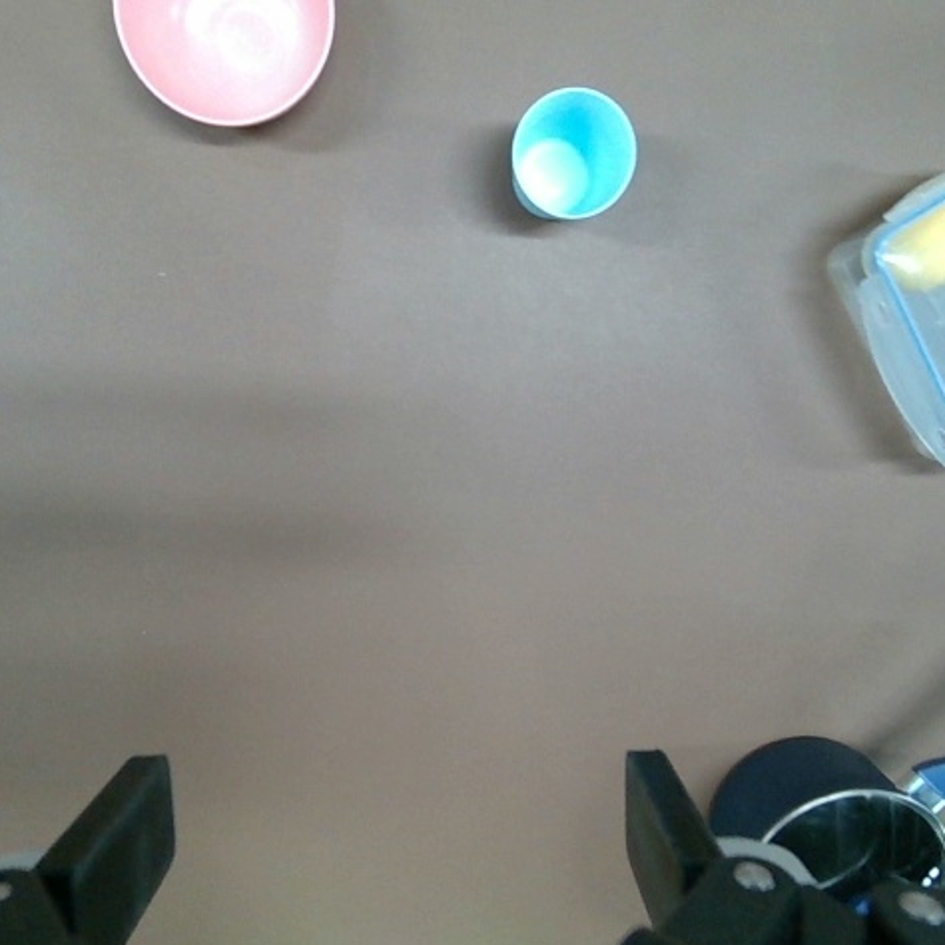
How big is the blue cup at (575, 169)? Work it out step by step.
Physical size ≈ 8.3 cm
Opposite edges: (575, 88), (575, 218)
Apparent size = 218 - 88 = 130 px
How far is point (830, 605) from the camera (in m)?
0.630
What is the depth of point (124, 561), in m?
0.597
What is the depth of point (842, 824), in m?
0.624
